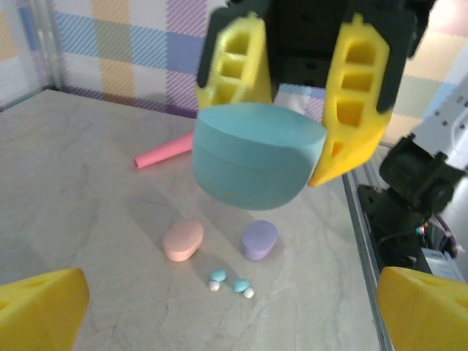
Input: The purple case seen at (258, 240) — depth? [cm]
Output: 37.7cm
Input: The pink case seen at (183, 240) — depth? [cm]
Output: 35.8cm
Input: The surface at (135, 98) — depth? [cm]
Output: 76.0cm
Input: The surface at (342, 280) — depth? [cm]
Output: 37.3cm
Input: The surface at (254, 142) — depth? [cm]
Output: 7.5cm
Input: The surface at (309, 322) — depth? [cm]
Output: 32.2cm
